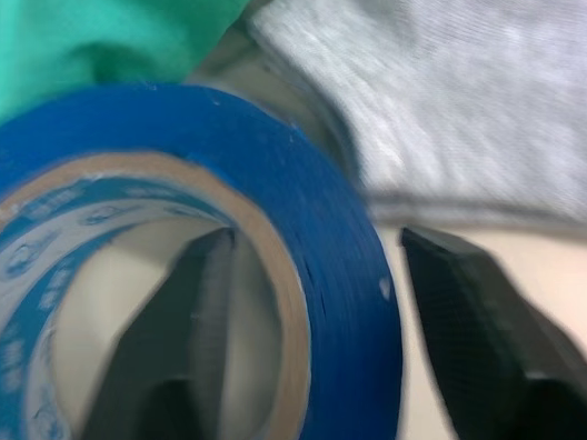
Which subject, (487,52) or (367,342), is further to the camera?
(487,52)

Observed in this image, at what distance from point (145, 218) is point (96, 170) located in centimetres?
2.7

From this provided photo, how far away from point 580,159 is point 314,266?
8.2 centimetres

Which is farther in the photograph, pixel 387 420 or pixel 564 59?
pixel 564 59

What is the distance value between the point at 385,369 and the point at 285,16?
0.353 ft

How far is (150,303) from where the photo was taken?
0.07m

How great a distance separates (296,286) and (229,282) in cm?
1.3

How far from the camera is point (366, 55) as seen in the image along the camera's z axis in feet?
0.43

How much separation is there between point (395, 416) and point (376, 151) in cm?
6.7

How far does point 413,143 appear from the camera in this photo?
0.12 metres

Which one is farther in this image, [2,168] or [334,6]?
[334,6]

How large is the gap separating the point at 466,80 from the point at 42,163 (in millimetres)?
115

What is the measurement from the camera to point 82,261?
5.18 inches

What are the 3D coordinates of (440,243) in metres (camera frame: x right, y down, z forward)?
(0.027, 0.004, 0.082)

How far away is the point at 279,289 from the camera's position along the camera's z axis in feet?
0.30

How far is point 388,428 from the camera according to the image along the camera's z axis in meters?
0.09

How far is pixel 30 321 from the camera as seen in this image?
0.11 metres

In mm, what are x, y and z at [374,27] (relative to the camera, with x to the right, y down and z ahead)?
(25, -60, 134)

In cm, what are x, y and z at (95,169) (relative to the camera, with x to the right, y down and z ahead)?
(-4.4, -1.1, 9.5)

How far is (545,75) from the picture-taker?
128 mm

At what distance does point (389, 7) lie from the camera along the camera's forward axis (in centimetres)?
12.7
